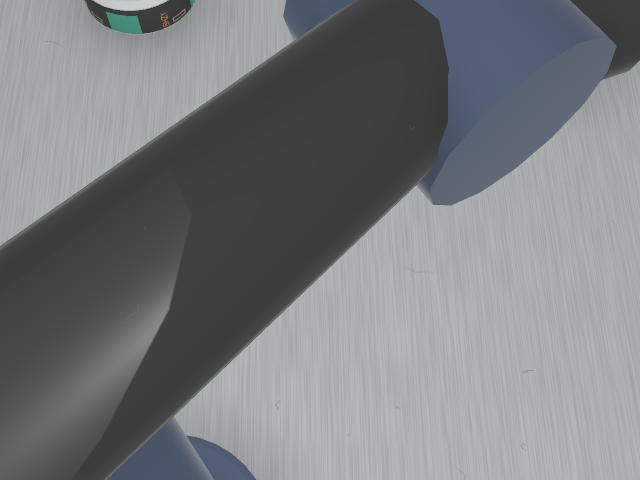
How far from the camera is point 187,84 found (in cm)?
55.6

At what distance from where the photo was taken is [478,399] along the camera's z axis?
0.47 m

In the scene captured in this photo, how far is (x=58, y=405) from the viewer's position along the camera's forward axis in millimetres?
180

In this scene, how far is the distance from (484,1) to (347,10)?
0.05 m

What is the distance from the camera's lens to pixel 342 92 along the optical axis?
0.783 ft

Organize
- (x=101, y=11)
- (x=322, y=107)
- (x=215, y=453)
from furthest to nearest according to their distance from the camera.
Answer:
(x=101, y=11) → (x=215, y=453) → (x=322, y=107)

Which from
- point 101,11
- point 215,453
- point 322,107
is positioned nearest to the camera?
point 322,107

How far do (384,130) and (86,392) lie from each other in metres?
0.12

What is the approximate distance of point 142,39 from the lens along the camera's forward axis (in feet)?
1.87

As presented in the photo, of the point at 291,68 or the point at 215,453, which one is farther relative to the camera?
the point at 215,453

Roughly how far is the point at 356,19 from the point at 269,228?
0.291 feet

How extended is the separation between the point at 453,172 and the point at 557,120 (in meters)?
0.06

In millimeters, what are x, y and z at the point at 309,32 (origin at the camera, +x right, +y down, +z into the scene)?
(-4, -72, 270)

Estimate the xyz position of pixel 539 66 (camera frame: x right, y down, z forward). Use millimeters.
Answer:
(71, -56, 252)

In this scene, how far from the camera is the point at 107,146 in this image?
1.756 feet

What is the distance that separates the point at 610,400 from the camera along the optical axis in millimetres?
469

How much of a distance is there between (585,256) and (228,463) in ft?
0.86

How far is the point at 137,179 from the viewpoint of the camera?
213 mm

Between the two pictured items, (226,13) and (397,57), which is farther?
(226,13)

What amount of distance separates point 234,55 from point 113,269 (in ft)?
1.31

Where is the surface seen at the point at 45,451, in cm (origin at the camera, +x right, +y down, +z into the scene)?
(-6.3, 4.8, 17.9)

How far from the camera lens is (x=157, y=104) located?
0.55 metres
